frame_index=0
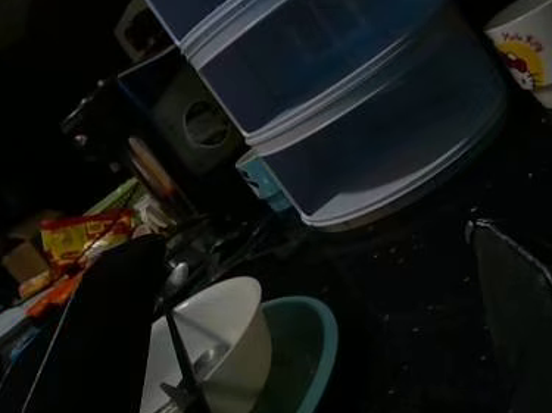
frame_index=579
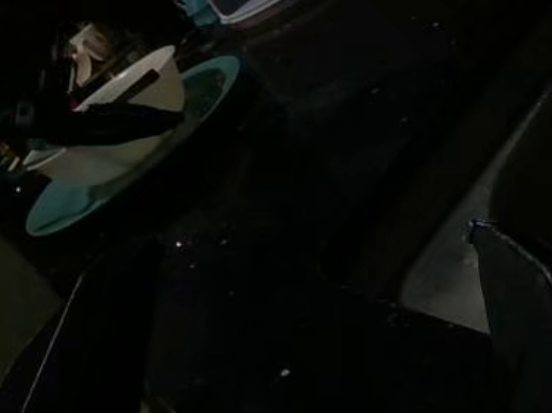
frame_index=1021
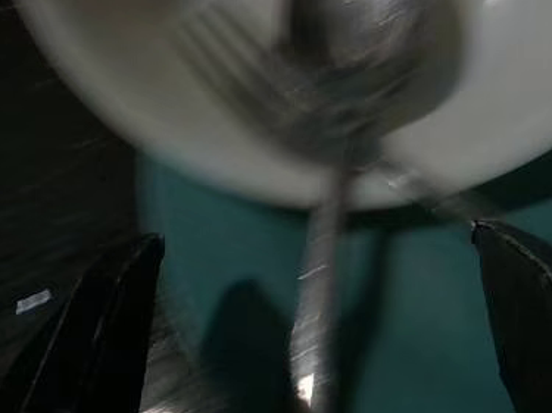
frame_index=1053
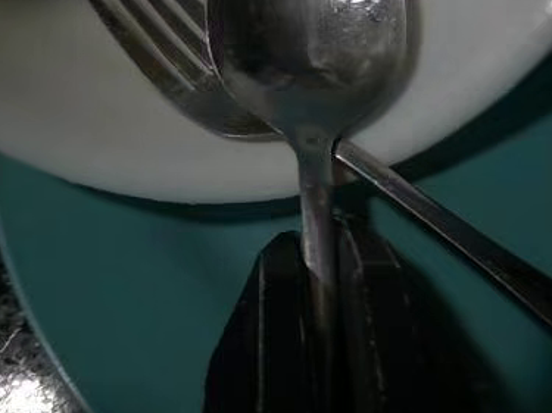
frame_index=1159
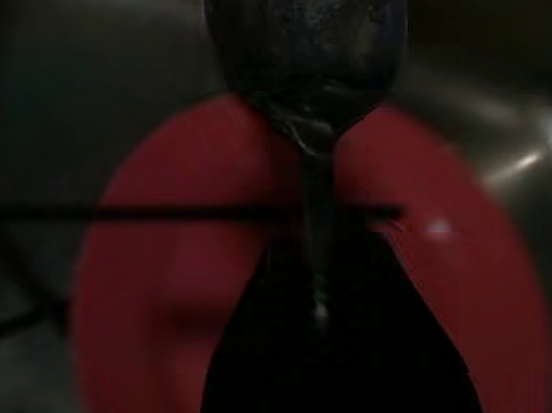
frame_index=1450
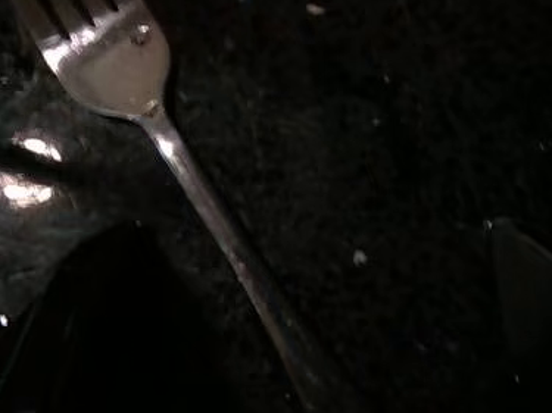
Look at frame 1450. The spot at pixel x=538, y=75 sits twelve centimetres from the camera.
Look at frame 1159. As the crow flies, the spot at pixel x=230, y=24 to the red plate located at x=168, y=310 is fifteen centimetres.
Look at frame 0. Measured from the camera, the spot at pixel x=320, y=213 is fifty-eight centimetres away.
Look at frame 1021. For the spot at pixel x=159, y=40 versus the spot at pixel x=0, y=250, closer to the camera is the spot at pixel x=159, y=40.
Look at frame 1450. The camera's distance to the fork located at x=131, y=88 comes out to eleven centimetres.
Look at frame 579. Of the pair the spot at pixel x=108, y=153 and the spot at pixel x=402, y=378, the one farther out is the spot at pixel x=108, y=153.
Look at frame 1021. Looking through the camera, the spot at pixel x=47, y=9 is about thirteen centimetres away.
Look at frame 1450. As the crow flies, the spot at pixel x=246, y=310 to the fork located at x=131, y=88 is five centimetres.
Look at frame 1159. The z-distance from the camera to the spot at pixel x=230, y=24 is eleven centimetres.
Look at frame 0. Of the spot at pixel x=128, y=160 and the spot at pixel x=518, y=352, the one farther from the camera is the spot at pixel x=128, y=160.
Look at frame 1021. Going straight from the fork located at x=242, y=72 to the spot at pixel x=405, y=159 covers four centimetres.
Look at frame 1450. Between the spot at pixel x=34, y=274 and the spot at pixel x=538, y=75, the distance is ten centimetres.
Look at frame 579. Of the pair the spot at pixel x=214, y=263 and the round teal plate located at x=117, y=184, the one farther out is the round teal plate located at x=117, y=184.
